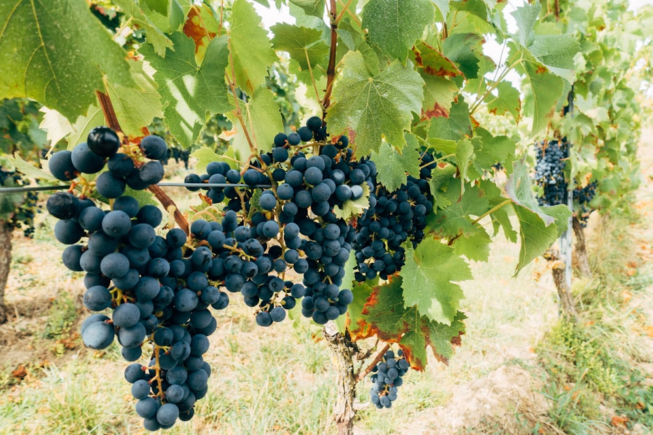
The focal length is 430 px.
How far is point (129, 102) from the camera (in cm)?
35.3
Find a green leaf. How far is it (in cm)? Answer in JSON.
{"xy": [190, 84], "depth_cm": 38.8}
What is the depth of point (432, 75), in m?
0.50
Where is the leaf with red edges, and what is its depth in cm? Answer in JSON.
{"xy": [406, 326], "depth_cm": 55.7}
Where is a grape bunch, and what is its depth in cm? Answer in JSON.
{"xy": [138, 281], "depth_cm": 27.1}
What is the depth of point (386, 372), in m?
0.76
